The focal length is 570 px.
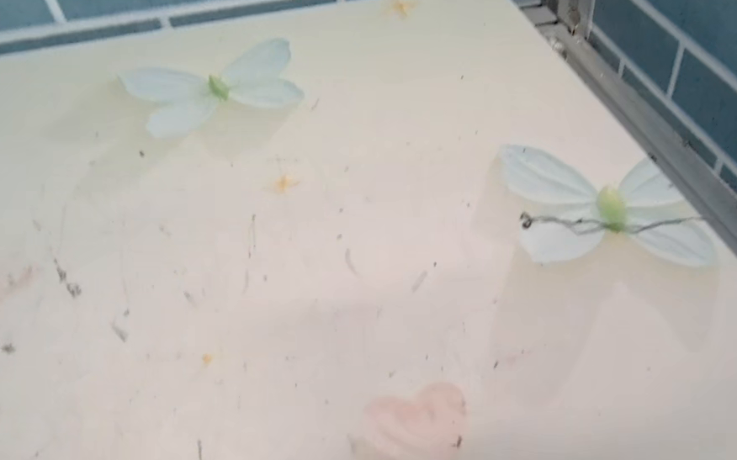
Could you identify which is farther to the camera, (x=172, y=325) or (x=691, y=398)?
(x=172, y=325)

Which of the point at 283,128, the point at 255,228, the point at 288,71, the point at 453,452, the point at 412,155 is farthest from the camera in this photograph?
the point at 288,71

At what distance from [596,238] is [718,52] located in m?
0.168

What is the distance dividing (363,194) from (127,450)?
0.147 meters

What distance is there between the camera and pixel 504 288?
0.234 metres

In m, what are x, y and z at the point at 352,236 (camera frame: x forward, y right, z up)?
(0.267, -0.006, -0.005)

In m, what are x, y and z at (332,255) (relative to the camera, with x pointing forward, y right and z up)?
(0.260, -0.014, -0.012)

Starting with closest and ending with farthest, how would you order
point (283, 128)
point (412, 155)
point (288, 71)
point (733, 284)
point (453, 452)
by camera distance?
point (453, 452) → point (733, 284) → point (412, 155) → point (283, 128) → point (288, 71)

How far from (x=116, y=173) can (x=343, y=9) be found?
0.203 m

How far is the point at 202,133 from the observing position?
1.119 ft

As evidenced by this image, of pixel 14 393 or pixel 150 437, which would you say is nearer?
pixel 150 437

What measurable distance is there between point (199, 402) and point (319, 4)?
32.9cm

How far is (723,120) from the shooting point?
13.12 inches

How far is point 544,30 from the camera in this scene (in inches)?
17.27

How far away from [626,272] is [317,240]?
138 millimetres

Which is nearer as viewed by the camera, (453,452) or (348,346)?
(453,452)

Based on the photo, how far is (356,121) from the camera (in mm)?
336

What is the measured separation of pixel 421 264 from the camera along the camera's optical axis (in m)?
0.249

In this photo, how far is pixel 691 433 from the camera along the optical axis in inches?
6.94

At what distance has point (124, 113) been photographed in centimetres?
36.4

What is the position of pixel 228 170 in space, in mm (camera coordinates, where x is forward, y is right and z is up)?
(314, -70, 26)

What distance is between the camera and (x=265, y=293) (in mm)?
247

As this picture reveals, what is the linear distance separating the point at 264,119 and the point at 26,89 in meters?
0.157
